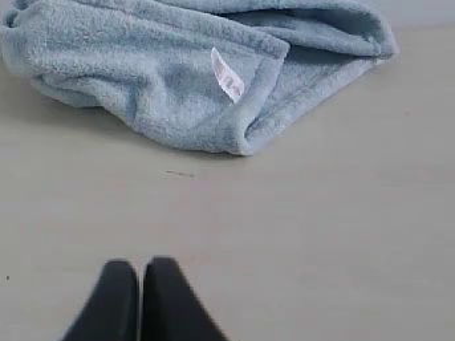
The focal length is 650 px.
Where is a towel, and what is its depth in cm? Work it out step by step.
Pixel: (210, 67)
Endpoints: (2, 55), (359, 76)
Span in pixels = sqrt((359 - 2)^2 + (76 - 55)^2) = 358 px
Physical span: about 32.3 cm
Depth = focal length * physical span / span in pixels = 650 * 32.3 / 358 = 58.6 cm
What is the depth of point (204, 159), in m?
0.50
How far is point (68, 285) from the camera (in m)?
0.40
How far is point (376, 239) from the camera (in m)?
0.39
